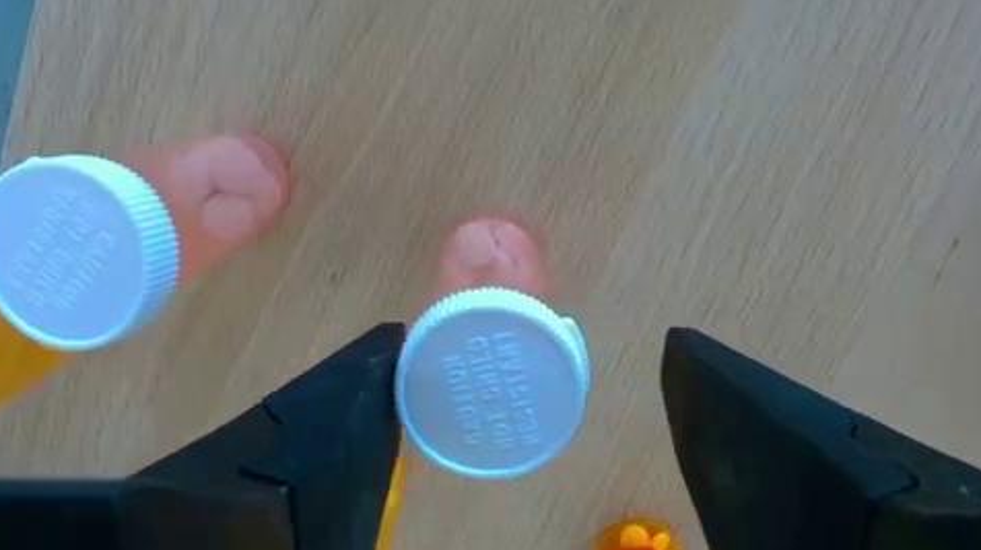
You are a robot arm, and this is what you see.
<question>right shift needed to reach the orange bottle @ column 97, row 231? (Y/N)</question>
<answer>N</answer>
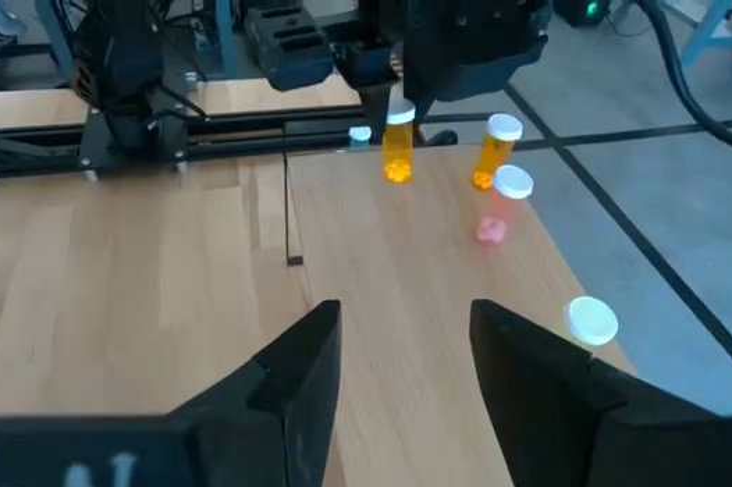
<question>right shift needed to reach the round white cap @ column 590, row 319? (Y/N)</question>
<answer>Y</answer>
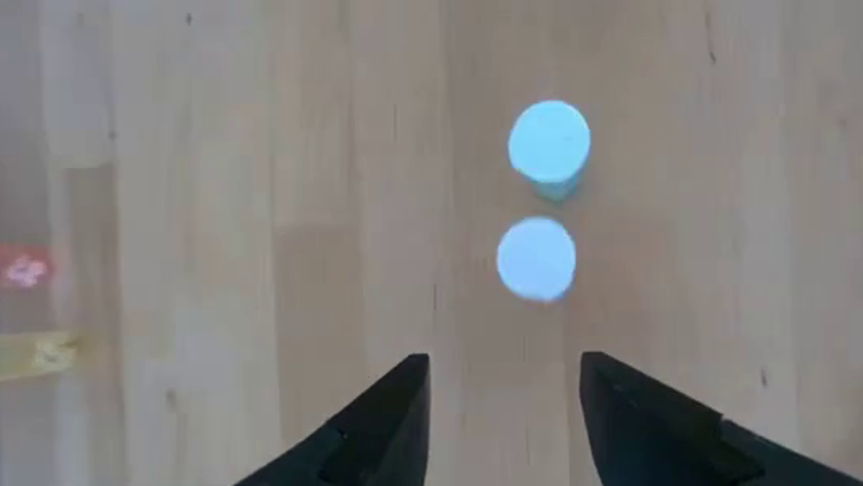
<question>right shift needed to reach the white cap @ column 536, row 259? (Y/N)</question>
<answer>Y</answer>
